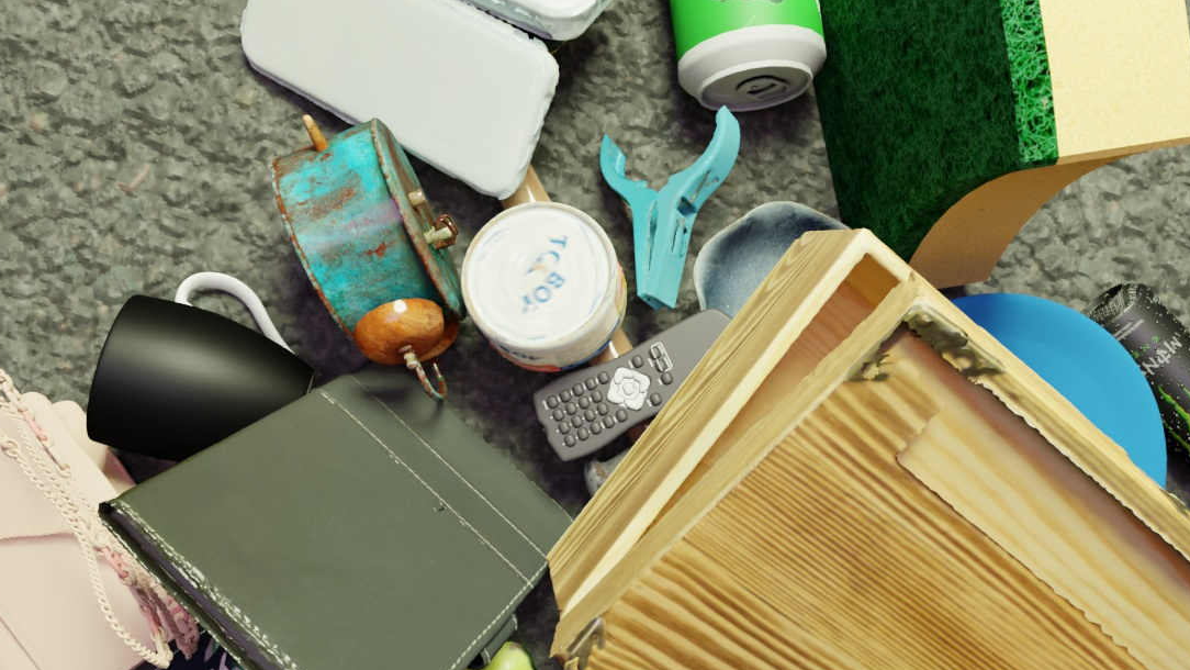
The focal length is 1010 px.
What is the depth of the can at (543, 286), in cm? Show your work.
Edges: (543, 201), (543, 372)
Actual span parallel to the image plane: about 9.3 cm
Span in the image = 372 - 201 = 171 px
Depth = focal length * actual span / span in the image = 1010 * 9.3 / 171 = 54.9 cm
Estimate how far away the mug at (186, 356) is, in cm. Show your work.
Edges: (86, 425), (274, 324)
Actual span parallel to the image plane: about 12.0 cm
Span in the image = sqrt((274 - 86)^2 + (425 - 324)^2) = 213 px
Depth = focal length * actual span / span in the image = 1010 * 12.0 / 213 = 56.9 cm
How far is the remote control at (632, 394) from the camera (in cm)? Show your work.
Edges: (537, 418), (730, 321)
Actual span parallel to the image plane: about 12.0 cm
Span in the image = sqrt((730 - 537)^2 + (418 - 321)^2) = 216 px
Depth = focal length * actual span / span in the image = 1010 * 12.0 / 216 = 56.1 cm
